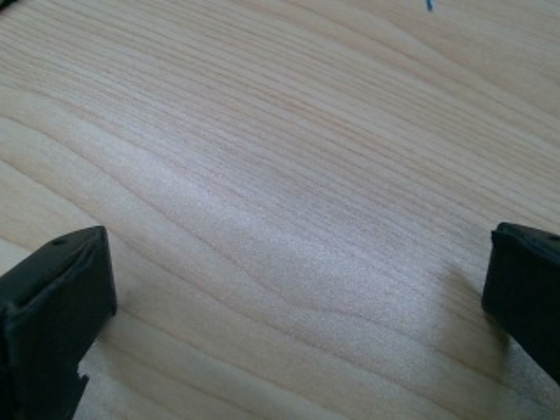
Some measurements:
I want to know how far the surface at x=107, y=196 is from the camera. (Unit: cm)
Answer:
10.8
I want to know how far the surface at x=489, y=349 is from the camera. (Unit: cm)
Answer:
9.3
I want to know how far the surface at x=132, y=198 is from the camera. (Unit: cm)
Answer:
10.8
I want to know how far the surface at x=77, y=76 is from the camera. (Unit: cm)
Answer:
12.8
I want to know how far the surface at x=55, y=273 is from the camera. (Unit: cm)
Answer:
6.1
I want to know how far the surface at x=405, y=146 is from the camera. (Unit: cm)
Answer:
11.9
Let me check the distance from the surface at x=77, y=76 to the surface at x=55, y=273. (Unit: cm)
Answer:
9.4
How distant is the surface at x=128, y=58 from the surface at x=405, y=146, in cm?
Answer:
9.9
